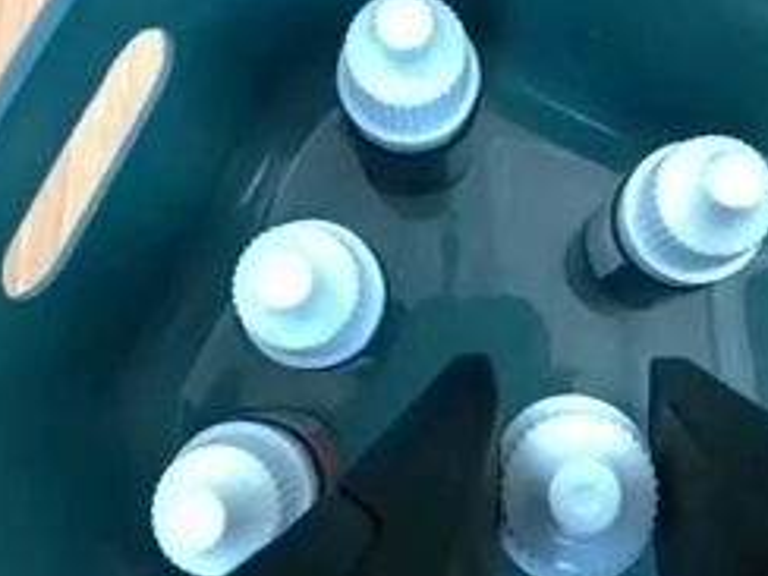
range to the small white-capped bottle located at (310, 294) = 112 millimetres.
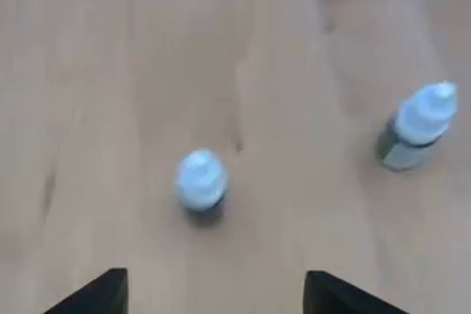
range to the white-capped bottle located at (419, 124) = 172 millimetres.
